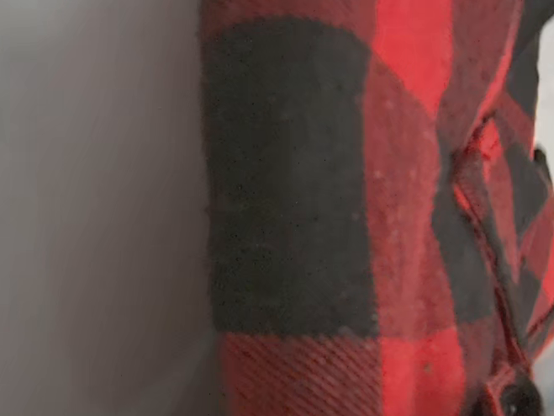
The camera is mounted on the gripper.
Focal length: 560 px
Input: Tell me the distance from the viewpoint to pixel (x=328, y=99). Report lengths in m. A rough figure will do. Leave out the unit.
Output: 0.07
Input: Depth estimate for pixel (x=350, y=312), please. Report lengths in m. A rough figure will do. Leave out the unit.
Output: 0.07
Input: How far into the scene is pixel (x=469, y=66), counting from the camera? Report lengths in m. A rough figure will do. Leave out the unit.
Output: 0.10
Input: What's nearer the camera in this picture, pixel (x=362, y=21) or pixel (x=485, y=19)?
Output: pixel (x=362, y=21)
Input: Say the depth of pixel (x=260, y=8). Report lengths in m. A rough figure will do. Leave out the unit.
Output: 0.07
